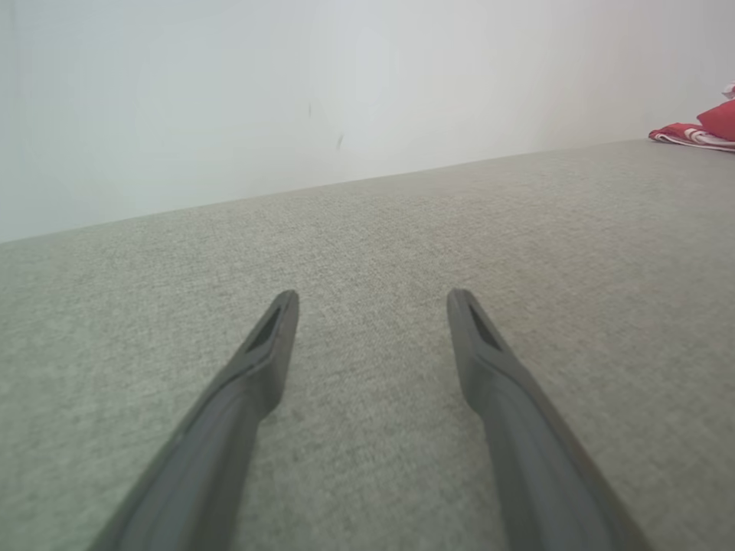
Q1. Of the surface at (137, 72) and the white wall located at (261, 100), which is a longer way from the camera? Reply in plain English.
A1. The white wall located at (261, 100) is more distant.

